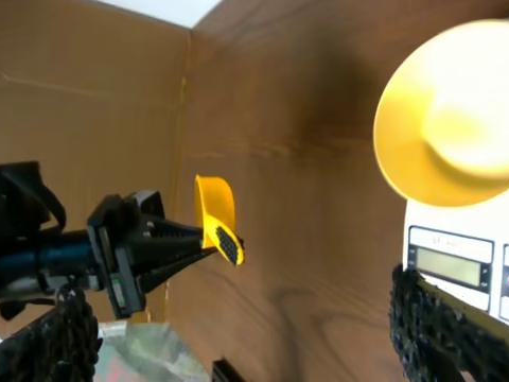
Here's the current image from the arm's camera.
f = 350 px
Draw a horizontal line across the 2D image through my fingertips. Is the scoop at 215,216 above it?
Yes.

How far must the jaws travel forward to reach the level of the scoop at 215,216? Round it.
Around 0.19 m forward.

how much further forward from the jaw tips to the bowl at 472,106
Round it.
About 0.18 m.

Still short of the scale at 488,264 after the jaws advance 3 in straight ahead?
Yes

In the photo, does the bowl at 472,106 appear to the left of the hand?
No

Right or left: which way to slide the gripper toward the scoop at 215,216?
Left, no doubt.

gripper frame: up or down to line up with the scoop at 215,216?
For pointing at the scoop at 215,216, the required vertical shift in the gripper's own frame is down.

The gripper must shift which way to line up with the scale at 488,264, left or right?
Pretty sure it's right.

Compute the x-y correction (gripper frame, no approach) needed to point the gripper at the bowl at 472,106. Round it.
To line the gripper up with the bowl at 472,106 in its own frame, it should move 0.18 m right and 0.02 m up.

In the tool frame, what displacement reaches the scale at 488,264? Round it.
You'd move 0.19 m right, 0.08 m down and 0.14 m forward.

